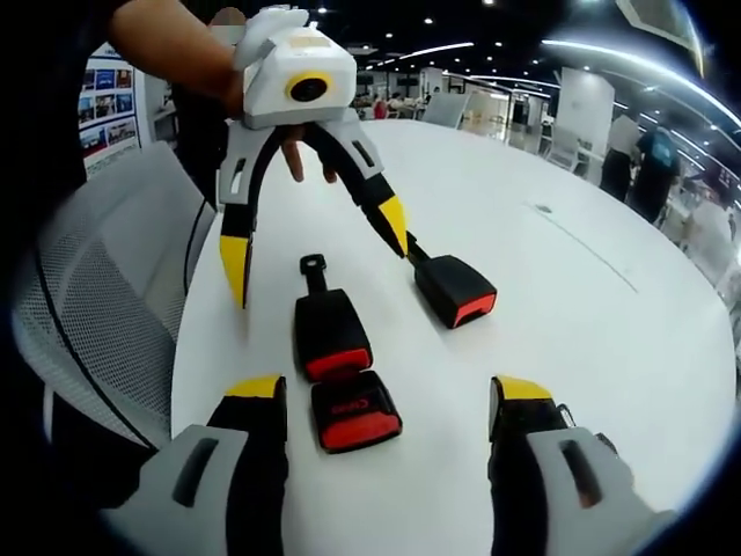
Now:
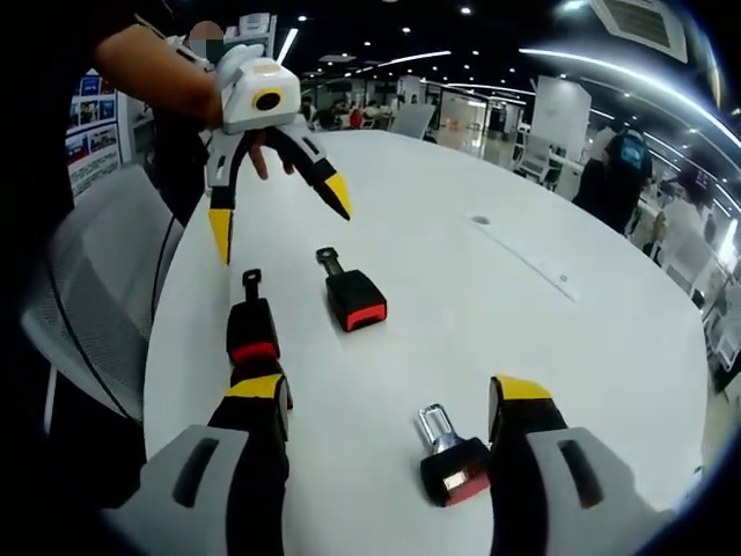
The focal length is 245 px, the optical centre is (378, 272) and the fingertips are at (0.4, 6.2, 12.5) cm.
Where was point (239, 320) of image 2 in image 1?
[309, 318]
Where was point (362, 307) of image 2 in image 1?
[472, 299]
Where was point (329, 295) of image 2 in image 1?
[422, 286]
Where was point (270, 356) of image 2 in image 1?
[365, 362]
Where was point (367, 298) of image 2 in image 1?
[474, 288]
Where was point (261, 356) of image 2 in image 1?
[356, 363]
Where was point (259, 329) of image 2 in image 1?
[346, 329]
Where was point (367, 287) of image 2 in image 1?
[470, 276]
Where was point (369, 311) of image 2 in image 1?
[478, 303]
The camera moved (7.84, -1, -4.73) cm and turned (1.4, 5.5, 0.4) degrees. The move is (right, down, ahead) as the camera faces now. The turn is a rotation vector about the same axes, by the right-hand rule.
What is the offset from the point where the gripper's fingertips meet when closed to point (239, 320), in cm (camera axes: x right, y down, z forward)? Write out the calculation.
Same point in image 1: (309, 318)
Lens distortion: too large to triangulate
Depth by eye ~ 22.8 cm
Right of the camera ~ -14.9 cm
Down from the camera ~ 5.1 cm
From the fingertips = (right, down, depth) - fingertips = (-14.9, 5.1, 22.8) - (0.4, 6.2, 12.5) = (-15.3, -1.1, 10.3) cm
Between the fingers? no
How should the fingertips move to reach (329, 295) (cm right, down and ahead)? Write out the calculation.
Same point in image 1: (422, 286)
Lens distortion: small
Without the rotation = (422, 286) rotated by (-1.4, -5.5, -0.4) degrees = (398, 292)
Shift in x = 398 - 329 = 69 px
Pixels from centre = 398 - 378 = 20 px
Depth = (focal length * move right - pixels from centre * move ahead) / shift = (245 * 7.84 - 20 * (-4.73)) / 69 = (1920.8 - (-94.6)) / 69 = 2015.4 / 69 = 29.2 cm
Right of the camera = (x - centre x) * depth / focal length = (329 - 378) * 29.2 / 245 = -5.8 cm
Down from the camera = (y - centre y) * depth / focal length = (295 - 272) * 29.2 / 245 = 2.7 cm
From the fingertips = (right, down, depth) - fingertips = (-5.8, 2.7, 29.2) - (0.4, 6.2, 12.5) = (-6.2, -3.5, 16.7) cm
Between the fingers? no
